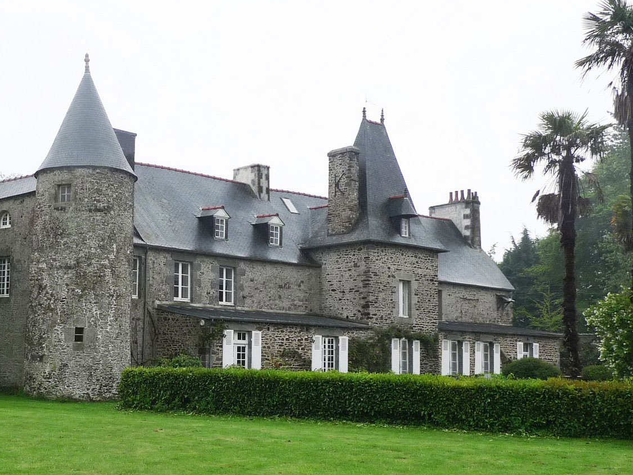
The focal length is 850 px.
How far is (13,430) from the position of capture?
49.3 feet

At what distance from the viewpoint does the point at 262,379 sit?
61.9 feet

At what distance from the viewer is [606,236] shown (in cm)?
4949

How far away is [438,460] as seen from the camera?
41.2 feet

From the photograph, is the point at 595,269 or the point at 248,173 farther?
the point at 595,269

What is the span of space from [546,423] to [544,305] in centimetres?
3641

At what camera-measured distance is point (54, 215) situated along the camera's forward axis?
77.8 ft

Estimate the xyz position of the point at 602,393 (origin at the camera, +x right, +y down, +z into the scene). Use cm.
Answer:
(520, 283, 1549)

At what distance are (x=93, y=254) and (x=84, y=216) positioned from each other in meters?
1.09

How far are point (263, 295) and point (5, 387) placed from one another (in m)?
9.20

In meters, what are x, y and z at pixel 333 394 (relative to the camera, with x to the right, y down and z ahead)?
(0.36, 3.36, 18.18)

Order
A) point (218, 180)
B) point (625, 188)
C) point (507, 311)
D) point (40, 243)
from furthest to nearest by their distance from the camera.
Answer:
1. point (625, 188)
2. point (507, 311)
3. point (218, 180)
4. point (40, 243)

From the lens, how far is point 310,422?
17839 millimetres

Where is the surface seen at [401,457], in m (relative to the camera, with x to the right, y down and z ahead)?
(1.27, 3.30, 12.70)

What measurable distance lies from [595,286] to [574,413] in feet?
118

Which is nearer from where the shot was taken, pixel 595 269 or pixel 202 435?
pixel 202 435

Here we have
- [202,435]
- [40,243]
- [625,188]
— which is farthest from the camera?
[625,188]

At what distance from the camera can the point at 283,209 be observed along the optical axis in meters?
33.9

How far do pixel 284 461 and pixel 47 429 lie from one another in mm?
5402

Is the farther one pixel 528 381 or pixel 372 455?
pixel 528 381

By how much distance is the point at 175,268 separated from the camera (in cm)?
2743

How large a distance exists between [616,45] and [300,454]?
48.5 feet

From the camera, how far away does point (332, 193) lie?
105 ft
